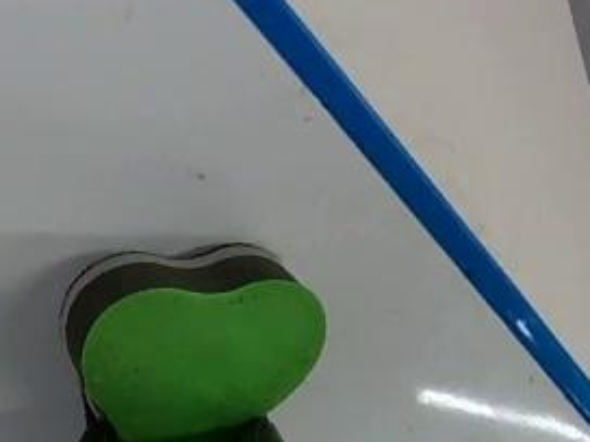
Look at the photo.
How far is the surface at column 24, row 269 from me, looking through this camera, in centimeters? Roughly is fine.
14 cm
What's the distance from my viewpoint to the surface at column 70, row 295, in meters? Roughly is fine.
0.13 m
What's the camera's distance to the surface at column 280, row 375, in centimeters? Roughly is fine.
13 cm
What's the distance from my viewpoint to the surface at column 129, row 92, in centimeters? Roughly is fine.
13 cm
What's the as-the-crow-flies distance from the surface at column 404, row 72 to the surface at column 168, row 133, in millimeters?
399 mm
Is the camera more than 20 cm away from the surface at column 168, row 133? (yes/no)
no
